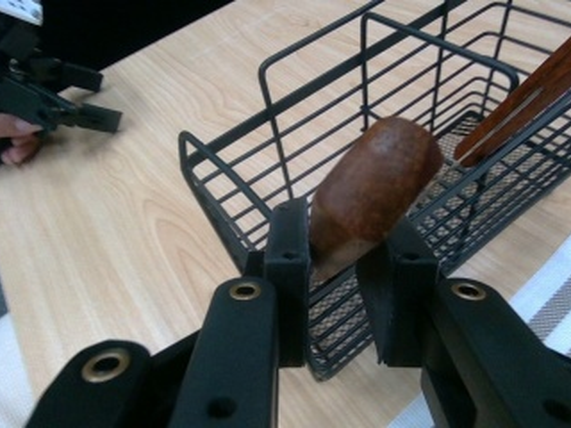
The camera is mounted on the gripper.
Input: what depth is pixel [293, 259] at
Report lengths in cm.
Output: around 7.6 cm
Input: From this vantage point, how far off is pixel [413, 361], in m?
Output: around 0.081 m
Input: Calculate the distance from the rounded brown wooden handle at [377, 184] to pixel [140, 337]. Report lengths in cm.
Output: around 24.0 cm
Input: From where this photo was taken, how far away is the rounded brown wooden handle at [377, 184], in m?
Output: around 0.066 m
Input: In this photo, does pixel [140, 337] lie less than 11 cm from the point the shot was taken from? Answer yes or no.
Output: no
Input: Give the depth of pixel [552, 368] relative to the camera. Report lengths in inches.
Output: around 2.0 in
